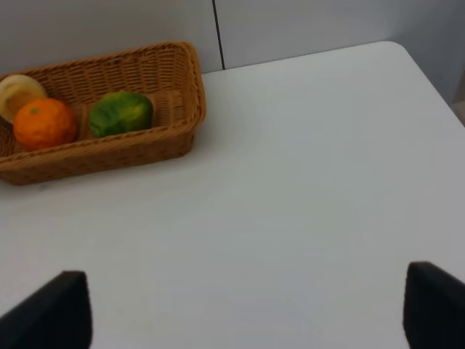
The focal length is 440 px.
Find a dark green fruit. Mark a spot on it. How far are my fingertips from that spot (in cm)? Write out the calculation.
Where the fingertips would meet: pixel (248, 289), depth ≈ 12.0 cm
Dark green fruit: pixel (120, 112), depth ≈ 52.8 cm
Ahead = object depth - fingertip depth = 52.8 - 12.0 = 40.8 cm
Right of the fingertips ≈ -13.7 cm
Down from the fingertips ≈ -10.9 cm
Straight-line distance = sqrt(ahead^2 + right^2 + down^2) = sqrt(40.8^2 + (-13.7)^2 + (-10.9)^2) = 44.4 cm
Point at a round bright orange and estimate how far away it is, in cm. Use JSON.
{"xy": [44, 124], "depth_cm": 53.5}
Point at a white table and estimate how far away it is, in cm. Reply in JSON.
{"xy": [290, 188], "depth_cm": 49.9}
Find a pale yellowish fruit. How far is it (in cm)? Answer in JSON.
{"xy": [19, 93], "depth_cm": 57.1}
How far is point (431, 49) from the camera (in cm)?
71.4
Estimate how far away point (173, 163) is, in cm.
55.4
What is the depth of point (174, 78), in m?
0.641
